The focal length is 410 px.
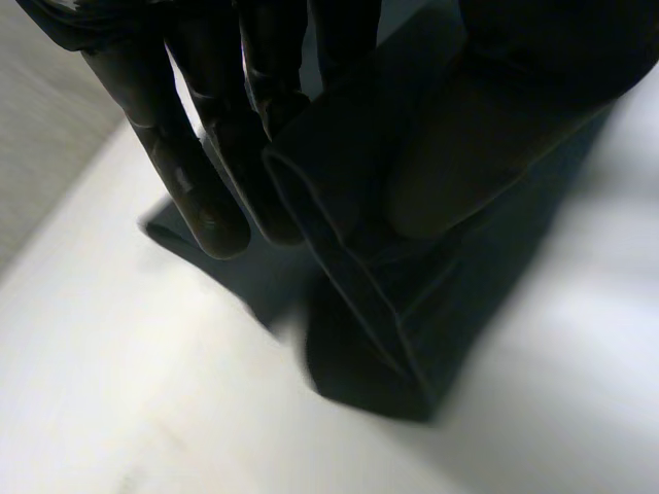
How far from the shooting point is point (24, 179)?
0.66 metres

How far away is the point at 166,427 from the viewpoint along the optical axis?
1.251ft

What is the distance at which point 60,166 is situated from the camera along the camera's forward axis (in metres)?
0.69

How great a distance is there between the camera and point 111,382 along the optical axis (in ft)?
1.42

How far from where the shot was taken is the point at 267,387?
1.205ft

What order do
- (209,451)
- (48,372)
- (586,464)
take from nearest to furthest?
(586,464)
(209,451)
(48,372)

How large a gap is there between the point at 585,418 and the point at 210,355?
0.32 meters

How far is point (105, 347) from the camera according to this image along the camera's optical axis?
1.523 feet

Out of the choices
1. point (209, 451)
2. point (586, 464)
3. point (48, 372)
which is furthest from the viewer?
point (48, 372)

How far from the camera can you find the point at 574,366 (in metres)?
0.27

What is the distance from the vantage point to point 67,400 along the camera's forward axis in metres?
0.45

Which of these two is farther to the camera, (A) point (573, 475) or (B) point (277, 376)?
(B) point (277, 376)

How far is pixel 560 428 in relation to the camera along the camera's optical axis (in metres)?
0.26

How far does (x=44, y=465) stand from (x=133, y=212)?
0.33 meters

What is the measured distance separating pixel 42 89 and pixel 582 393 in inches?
32.56

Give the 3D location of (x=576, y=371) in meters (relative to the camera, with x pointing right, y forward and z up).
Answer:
(0.167, 0.272, -0.082)

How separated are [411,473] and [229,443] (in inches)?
6.32

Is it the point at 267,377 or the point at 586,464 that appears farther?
the point at 267,377

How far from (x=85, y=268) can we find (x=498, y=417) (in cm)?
55.3

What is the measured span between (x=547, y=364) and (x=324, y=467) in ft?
0.60

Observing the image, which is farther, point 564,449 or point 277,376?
point 277,376

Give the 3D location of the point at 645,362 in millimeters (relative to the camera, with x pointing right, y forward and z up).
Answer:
(202, 257, -72)

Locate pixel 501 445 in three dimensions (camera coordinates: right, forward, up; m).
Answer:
(0.116, 0.271, -0.132)
